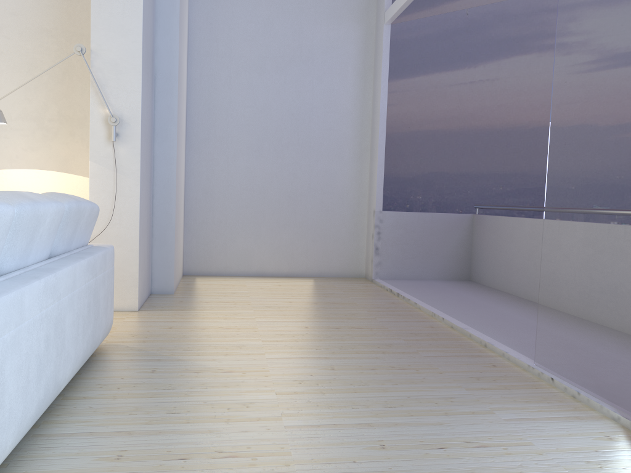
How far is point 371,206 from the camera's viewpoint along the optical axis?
6.06 m

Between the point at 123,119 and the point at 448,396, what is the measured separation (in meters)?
2.90

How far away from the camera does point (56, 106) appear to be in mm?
4493

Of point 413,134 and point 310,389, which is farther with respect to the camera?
point 413,134

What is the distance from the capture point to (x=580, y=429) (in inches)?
85.2

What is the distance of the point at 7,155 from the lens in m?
4.46

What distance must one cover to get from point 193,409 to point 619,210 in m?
1.96

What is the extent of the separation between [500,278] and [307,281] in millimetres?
1957

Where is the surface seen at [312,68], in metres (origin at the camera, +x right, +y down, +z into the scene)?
(-0.04, -1.84, 6.00)

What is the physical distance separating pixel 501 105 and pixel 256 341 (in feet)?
21.6

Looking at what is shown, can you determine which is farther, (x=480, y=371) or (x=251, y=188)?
(x=251, y=188)

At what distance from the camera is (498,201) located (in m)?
8.47

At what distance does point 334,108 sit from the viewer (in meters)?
6.07

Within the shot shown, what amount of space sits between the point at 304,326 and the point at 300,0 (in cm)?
385

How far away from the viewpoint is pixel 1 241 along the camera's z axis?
173 centimetres

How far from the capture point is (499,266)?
549cm

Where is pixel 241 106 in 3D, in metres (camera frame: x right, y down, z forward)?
(-0.79, -1.41, 5.90)

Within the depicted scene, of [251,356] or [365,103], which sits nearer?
[251,356]

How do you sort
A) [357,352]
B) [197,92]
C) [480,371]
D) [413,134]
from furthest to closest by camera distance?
1. [413,134]
2. [197,92]
3. [357,352]
4. [480,371]

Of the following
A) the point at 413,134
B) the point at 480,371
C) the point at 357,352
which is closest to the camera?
the point at 480,371

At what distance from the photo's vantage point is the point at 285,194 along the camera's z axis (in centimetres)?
605

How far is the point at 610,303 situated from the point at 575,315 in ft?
0.81

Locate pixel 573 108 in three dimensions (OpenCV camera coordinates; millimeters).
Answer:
(1245, -617, 2638)
